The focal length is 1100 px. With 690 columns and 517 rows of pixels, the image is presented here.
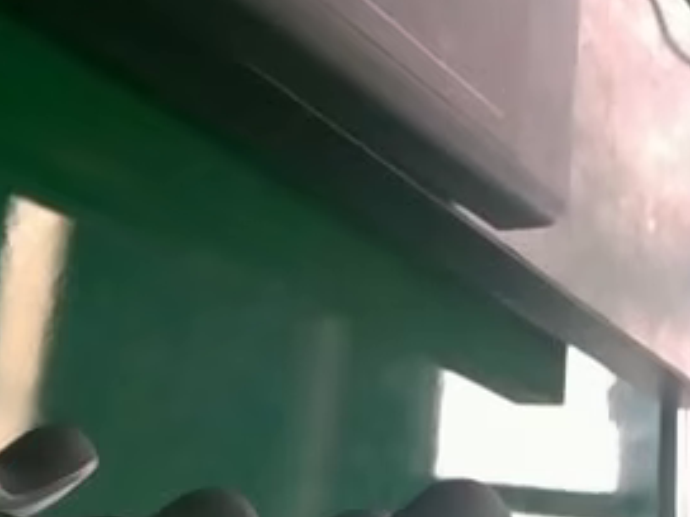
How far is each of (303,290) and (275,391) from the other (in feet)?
0.131

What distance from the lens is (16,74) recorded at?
0.293 metres

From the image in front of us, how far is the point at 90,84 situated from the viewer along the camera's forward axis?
12.45 inches

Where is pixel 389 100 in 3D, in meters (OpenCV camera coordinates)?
(0.011, -0.044, 0.308)

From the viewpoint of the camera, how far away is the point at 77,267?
31.3 cm

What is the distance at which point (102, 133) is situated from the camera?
32.1 cm

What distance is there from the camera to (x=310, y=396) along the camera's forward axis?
409 millimetres

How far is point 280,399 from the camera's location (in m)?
0.394

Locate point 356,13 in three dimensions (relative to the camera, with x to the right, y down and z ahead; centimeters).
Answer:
(0.2, -6.4, 28.9)

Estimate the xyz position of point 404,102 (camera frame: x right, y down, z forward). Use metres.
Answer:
(0.016, -0.044, 0.313)

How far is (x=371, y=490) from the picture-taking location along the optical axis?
1.447 ft

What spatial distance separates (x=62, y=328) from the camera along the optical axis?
30.8 centimetres

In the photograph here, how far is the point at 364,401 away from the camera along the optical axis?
0.437 meters
